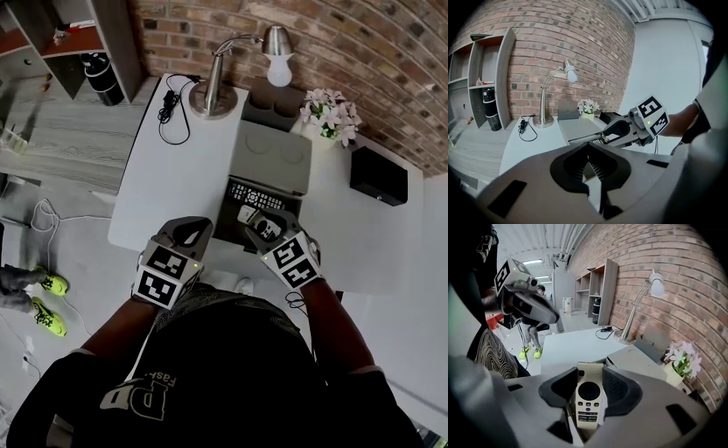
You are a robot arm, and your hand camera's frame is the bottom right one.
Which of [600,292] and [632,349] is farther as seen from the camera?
[600,292]

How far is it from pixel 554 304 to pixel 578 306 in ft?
2.07

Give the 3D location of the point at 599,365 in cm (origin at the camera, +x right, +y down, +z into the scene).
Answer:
(1.5, 4.9, 10.0)

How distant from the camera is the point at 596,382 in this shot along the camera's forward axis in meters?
0.10

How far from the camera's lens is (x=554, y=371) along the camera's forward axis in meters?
0.22

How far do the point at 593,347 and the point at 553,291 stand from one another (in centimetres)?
161.8

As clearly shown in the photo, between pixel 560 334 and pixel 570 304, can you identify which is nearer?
pixel 560 334

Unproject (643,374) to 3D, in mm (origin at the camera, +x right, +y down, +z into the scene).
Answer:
(194, 141, 182)

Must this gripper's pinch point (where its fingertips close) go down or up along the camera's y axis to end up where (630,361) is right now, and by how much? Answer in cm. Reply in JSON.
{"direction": "down", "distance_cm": 5.2}

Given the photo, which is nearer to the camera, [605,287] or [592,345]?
[592,345]

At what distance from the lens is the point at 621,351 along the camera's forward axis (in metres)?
0.28

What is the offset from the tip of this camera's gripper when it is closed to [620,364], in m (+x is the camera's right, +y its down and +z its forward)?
(0.119, 0.054, 0.118)

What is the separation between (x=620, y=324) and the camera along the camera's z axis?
1.882 ft

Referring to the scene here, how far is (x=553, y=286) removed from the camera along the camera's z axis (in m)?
1.17

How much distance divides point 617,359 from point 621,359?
0.063 ft

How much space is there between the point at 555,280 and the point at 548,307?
1661 millimetres

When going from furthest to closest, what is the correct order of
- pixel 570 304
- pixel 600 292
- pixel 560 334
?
1. pixel 570 304
2. pixel 600 292
3. pixel 560 334

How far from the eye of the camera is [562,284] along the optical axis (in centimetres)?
121.8

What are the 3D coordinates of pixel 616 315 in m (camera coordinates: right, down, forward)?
(0.251, -0.197, 0.596)

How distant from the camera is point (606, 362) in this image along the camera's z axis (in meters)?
0.26

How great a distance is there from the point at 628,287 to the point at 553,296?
61.13 inches

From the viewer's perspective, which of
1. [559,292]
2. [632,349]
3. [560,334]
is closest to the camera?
[632,349]

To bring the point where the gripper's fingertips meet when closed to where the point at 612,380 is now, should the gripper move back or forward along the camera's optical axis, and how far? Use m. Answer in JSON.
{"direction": "back", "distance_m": 0.036}

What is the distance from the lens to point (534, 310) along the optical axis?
9.8 centimetres

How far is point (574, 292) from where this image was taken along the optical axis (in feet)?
4.73

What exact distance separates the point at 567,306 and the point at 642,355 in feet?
3.04

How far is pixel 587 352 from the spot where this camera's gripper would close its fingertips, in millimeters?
224
